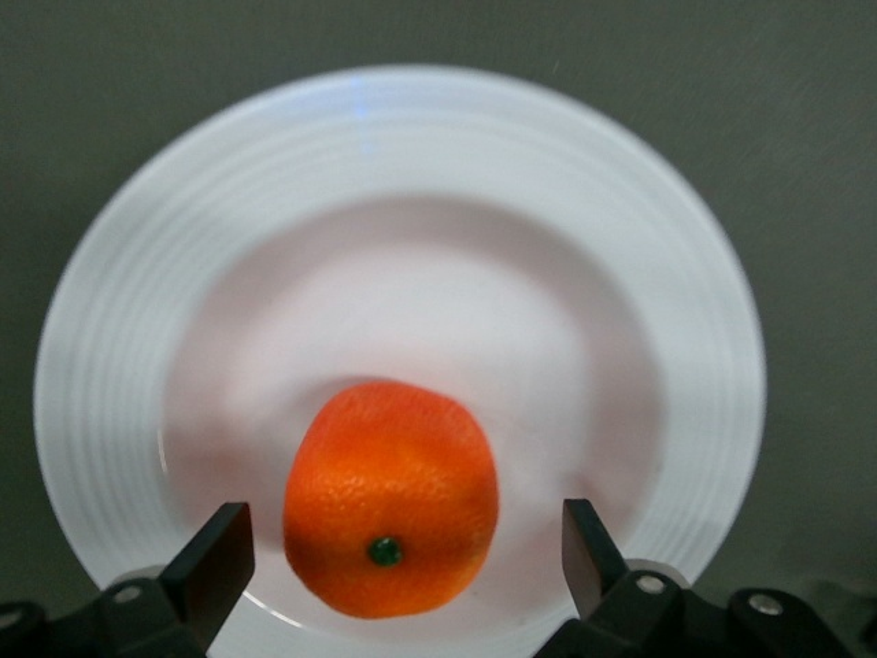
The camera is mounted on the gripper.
**Question:** How far are the pincers' tips from the orange? (Unit: mm) A rough figure will do. Number only.
**Answer:** 32

**Question:** left or right of the jaws: the plate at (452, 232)
**Answer:** right

**Question:** Forward distance along the tool axis, fingertips to the plate? (Unit: mm) A rough figure will do. Number only.
**Answer:** 7

